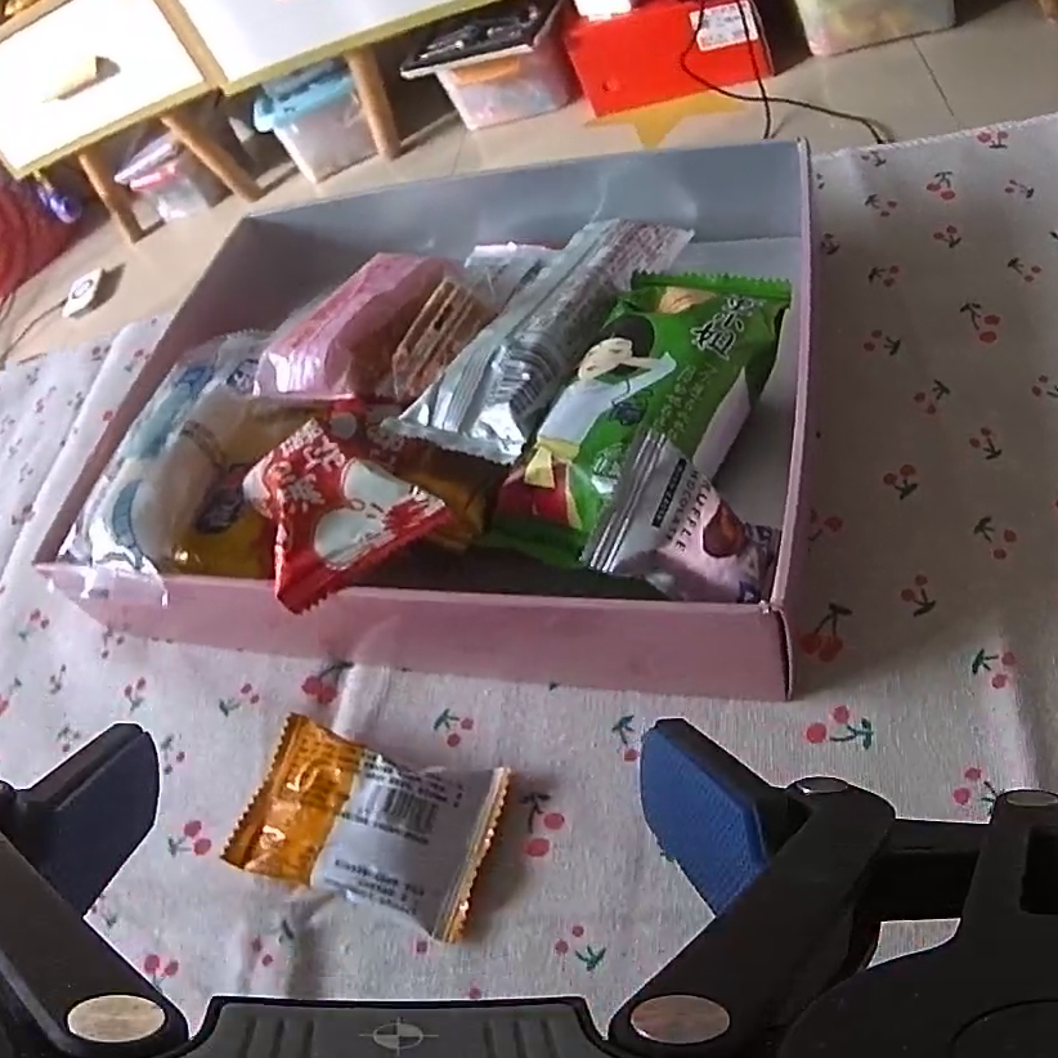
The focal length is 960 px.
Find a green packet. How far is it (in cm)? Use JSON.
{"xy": [680, 359], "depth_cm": 26.1}
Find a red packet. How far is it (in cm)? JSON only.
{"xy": [344, 516], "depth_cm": 26.9}
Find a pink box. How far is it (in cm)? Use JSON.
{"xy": [744, 197], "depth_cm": 33.0}
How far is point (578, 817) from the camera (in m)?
0.239
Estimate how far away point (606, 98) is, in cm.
103.8
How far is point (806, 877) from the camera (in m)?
0.074
